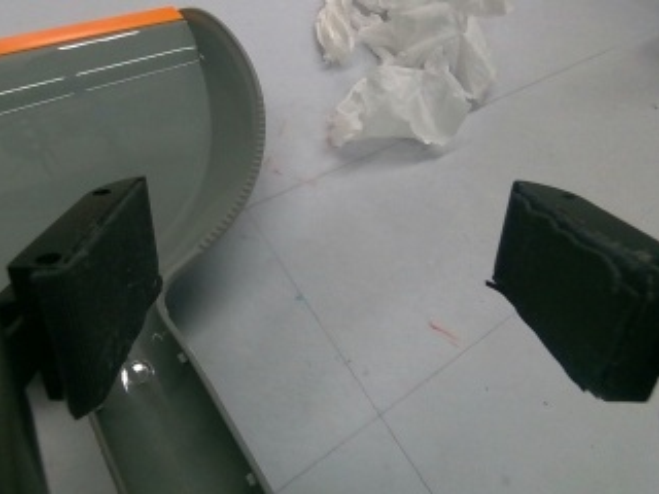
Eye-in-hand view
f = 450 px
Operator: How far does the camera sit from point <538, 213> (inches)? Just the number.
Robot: 3.5
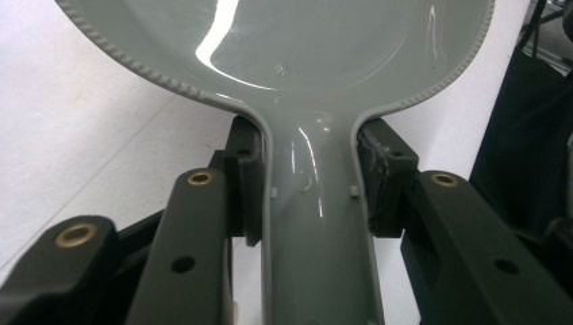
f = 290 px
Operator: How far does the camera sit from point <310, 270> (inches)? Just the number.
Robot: 3.3
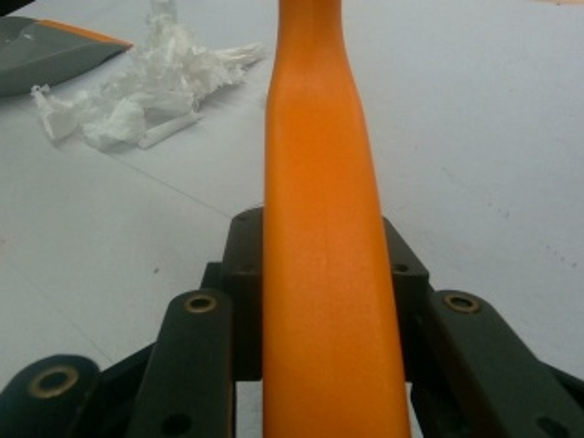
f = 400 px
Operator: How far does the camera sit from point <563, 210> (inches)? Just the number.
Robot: 7.8
